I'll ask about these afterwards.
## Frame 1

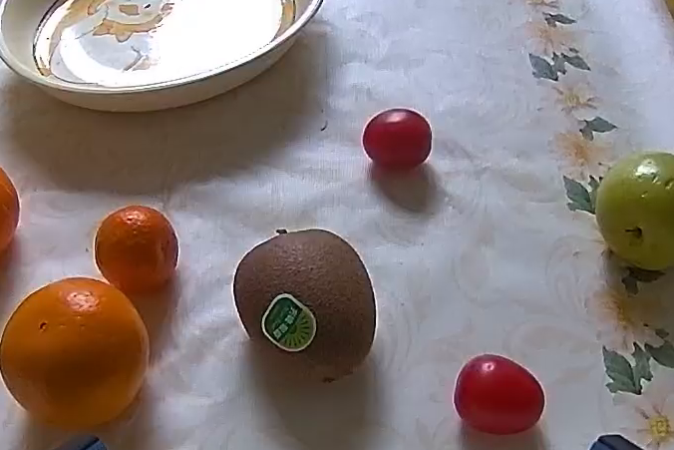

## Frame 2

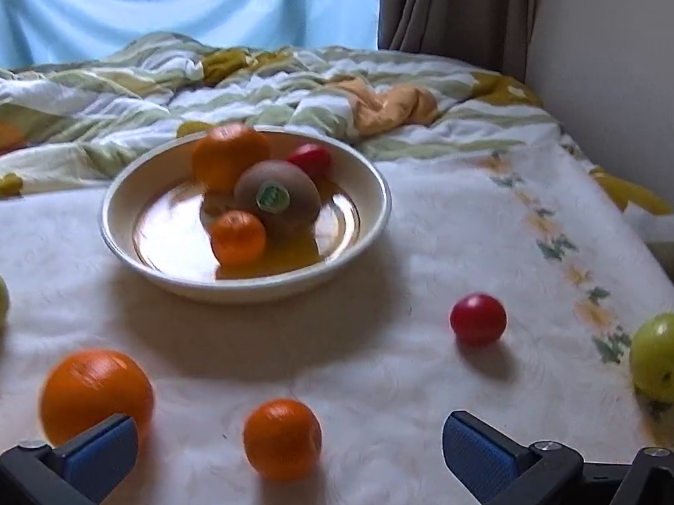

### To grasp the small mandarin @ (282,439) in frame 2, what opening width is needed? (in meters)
roughly 0.035 m

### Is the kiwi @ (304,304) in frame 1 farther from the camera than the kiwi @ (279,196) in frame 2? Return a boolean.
false

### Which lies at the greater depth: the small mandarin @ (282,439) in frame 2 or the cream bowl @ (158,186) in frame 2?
the cream bowl

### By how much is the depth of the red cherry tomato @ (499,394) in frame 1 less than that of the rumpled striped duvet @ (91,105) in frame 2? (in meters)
0.617 m

